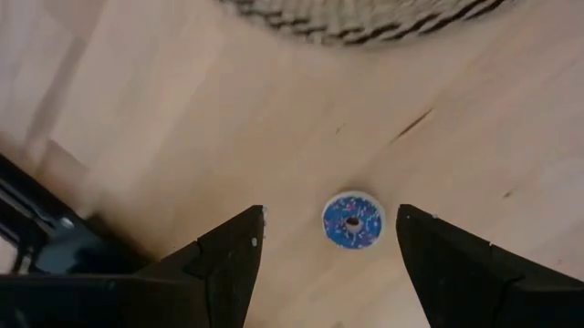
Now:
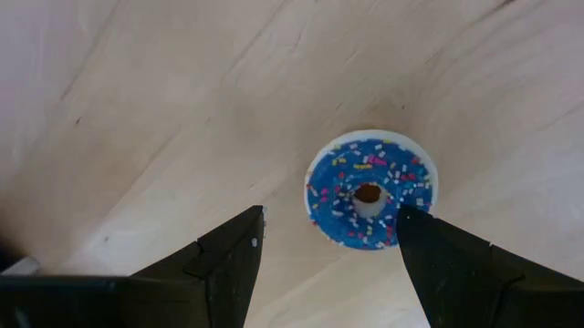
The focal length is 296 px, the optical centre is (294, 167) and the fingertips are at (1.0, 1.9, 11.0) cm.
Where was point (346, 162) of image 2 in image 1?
[338, 207]
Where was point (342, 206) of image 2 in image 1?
[340, 228]
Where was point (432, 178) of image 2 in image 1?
[382, 216]
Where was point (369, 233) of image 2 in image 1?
[354, 240]
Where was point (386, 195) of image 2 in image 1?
[361, 222]
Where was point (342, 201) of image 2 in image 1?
[340, 225]
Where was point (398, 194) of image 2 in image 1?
[366, 222]
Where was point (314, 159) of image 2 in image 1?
[325, 206]
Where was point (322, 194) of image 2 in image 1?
[330, 222]
